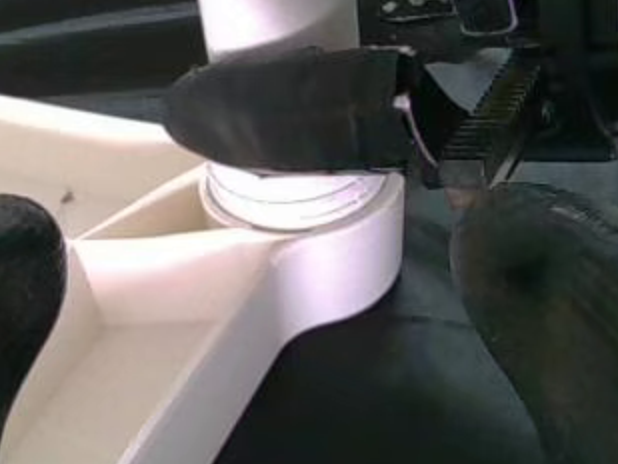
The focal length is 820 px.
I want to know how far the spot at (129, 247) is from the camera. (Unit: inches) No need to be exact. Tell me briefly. Looks like 9 inches.
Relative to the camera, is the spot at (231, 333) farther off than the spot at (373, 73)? Yes
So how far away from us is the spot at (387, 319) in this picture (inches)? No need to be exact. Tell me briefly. Maybe 9 inches.
